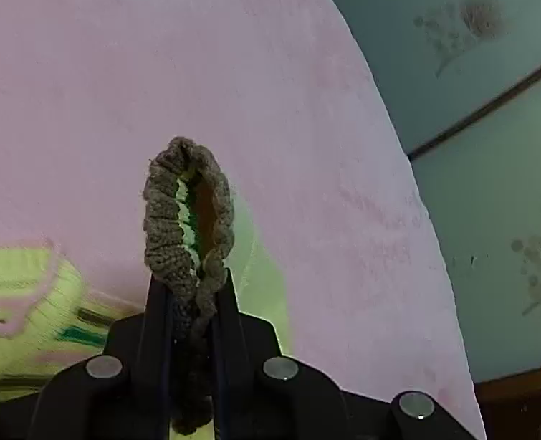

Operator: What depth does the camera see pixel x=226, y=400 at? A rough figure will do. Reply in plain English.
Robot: Pixel x=226, y=400 has a depth from the camera of 0.08 m.
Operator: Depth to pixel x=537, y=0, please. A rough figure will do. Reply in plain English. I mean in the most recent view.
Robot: Measured from the camera, pixel x=537, y=0 is 0.90 m away.
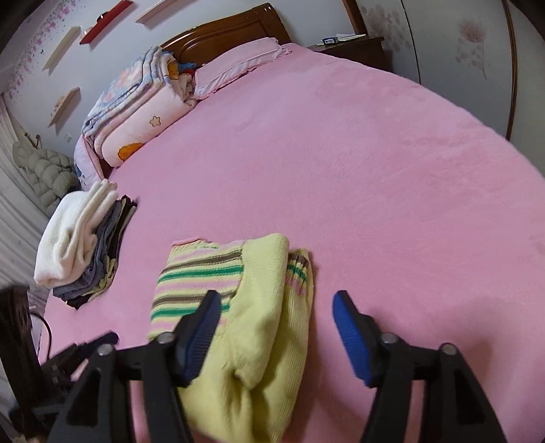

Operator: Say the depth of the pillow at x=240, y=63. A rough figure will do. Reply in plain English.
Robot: The range from the camera to the pillow at x=240, y=63 is 0.96 m.
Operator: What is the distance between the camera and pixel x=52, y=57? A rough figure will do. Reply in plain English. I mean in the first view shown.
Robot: The picture puts pixel x=52, y=57 at a depth of 0.26 m.
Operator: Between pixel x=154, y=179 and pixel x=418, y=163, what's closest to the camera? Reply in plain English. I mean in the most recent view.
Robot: Of pixel x=154, y=179 and pixel x=418, y=163, nearest the camera position is pixel x=418, y=163.
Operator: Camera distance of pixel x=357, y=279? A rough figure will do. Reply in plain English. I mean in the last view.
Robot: Looking through the camera, pixel x=357, y=279 is about 0.17 m away.
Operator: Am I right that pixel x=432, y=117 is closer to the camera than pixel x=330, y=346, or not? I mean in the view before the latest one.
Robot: No.
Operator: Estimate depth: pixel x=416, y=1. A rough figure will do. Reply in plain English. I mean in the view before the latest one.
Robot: Along the camera's viewing axis, pixel x=416, y=1 is 1.21 m out.
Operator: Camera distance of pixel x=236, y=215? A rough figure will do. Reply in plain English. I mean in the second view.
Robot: Looking through the camera, pixel x=236, y=215 is about 0.29 m away.
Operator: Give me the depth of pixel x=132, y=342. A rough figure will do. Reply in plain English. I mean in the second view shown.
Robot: The distance between the lens and pixel x=132, y=342 is 0.24 m.
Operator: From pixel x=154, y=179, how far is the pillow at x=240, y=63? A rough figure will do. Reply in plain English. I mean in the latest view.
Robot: A string stretched from pixel x=154, y=179 to the pillow at x=240, y=63 would measure 0.85 m.
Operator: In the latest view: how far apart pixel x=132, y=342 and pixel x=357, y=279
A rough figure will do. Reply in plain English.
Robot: The distance separating pixel x=132, y=342 and pixel x=357, y=279 is roughly 0.31 m.
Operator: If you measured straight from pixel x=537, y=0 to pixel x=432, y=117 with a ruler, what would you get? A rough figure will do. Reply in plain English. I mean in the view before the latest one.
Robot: As the crow flies, pixel x=537, y=0 to pixel x=432, y=117 is 0.48 m.
